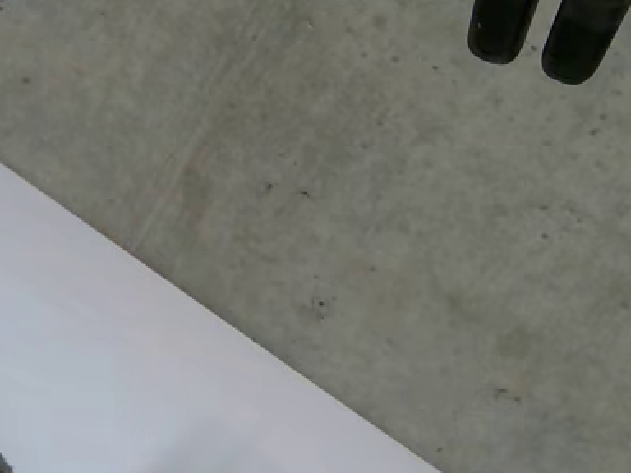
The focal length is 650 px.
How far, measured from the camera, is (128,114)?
0.700 metres

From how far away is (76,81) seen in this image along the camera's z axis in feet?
2.326

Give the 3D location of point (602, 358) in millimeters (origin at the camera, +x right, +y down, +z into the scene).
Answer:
(275, 117, 625)

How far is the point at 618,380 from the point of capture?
2.049 ft

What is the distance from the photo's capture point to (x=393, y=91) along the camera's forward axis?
634 millimetres

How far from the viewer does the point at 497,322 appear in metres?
0.644

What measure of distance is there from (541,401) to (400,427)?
0.145 metres

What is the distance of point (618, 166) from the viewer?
597mm

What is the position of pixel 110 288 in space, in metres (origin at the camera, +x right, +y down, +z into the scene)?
(-0.200, 0.050, 0.632)

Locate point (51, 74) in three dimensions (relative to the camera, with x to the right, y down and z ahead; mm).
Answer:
(-295, -181, 715)

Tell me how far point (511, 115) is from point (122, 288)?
0.414 m

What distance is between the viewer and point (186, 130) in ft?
2.259

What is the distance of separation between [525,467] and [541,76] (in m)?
0.386

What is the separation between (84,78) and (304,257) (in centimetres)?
31.4

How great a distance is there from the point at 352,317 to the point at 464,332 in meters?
0.114

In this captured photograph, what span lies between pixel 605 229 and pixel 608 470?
23.9 cm

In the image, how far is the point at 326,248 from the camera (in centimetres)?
67.3

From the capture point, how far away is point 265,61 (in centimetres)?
65.9
